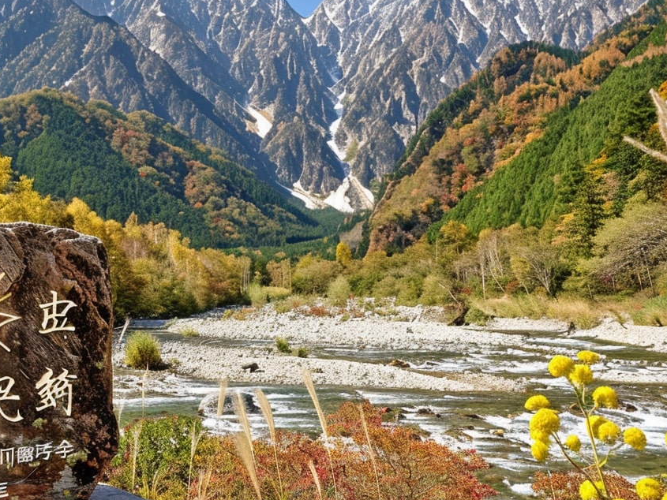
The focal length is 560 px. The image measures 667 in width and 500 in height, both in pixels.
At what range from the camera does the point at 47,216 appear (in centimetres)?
2589

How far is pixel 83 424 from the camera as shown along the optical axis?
344 centimetres

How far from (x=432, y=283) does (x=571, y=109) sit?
45179 millimetres

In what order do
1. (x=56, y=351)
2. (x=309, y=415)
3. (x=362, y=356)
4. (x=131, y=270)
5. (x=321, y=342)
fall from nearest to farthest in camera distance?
(x=56, y=351) < (x=309, y=415) < (x=362, y=356) < (x=321, y=342) < (x=131, y=270)

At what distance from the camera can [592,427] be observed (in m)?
2.23

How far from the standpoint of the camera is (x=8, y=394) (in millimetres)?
3172

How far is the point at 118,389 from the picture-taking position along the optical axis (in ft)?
39.3

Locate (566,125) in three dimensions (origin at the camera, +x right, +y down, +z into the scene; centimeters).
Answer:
(2757, -1501, 6984)

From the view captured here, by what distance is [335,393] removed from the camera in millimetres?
14515

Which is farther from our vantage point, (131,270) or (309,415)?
(131,270)

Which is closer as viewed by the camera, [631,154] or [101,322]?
[101,322]

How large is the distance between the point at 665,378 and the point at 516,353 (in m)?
6.47

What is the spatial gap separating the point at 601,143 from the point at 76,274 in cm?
5495

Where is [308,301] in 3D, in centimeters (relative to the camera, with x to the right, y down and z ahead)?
(-245, 465, 5122)

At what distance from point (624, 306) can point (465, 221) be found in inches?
1620

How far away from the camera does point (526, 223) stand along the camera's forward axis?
178ft

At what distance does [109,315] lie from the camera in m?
3.65

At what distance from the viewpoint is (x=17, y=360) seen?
322 cm

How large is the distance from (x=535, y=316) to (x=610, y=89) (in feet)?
142

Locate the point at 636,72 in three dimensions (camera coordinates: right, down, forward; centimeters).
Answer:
(3211, -1917, 6294)

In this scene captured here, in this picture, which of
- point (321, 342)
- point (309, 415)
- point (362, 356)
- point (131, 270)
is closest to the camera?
point (309, 415)

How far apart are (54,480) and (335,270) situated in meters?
62.1

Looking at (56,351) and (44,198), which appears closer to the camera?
(56,351)
